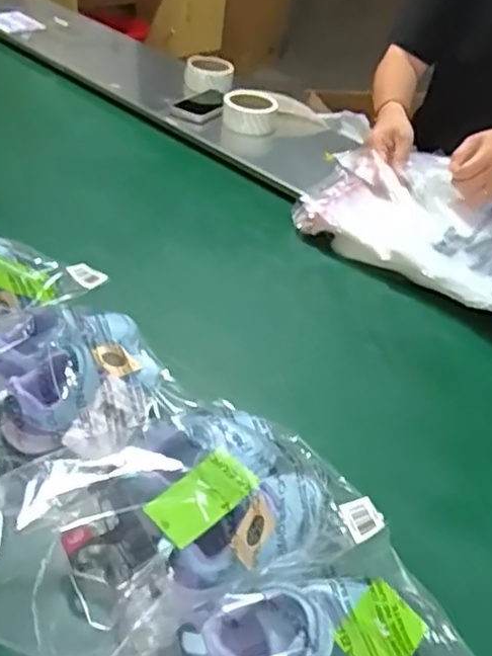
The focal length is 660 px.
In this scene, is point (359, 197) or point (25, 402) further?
point (359, 197)

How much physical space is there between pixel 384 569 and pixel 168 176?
0.742 m

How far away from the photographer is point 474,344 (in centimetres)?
78.2

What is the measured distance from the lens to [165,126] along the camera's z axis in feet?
3.794

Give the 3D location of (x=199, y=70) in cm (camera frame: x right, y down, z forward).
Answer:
(-8.8, -47.8, 126.4)

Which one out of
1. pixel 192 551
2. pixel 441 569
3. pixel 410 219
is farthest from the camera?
pixel 410 219

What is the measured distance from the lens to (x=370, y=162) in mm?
924

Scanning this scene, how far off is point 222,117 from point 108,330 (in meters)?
0.621

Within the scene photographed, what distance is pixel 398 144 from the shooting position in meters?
0.957

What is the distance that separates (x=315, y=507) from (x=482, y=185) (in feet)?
1.932

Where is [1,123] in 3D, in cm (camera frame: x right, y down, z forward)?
(-45.1, -37.5, 122.8)

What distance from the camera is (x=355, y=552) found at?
20.68 inches

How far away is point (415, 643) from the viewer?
1.486 feet

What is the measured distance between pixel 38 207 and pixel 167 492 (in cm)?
72.7

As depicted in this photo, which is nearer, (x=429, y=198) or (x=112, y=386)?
(x=112, y=386)

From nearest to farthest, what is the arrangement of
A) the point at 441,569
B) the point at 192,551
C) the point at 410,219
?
1. the point at 192,551
2. the point at 441,569
3. the point at 410,219

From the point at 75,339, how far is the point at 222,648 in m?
0.306

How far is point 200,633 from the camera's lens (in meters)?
0.417

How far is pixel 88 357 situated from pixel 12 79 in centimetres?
88.8

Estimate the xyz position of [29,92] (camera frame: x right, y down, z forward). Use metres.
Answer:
(-0.410, -0.442, 1.265)

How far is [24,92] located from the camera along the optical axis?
1259 millimetres

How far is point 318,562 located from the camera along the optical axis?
1.633 ft

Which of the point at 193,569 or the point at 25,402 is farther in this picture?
the point at 25,402
